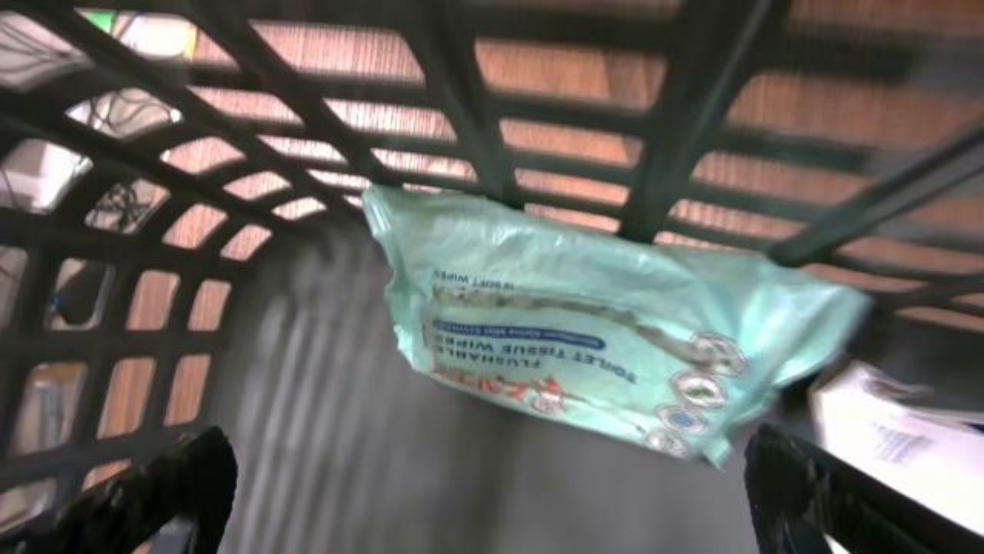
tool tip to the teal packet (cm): 5.8
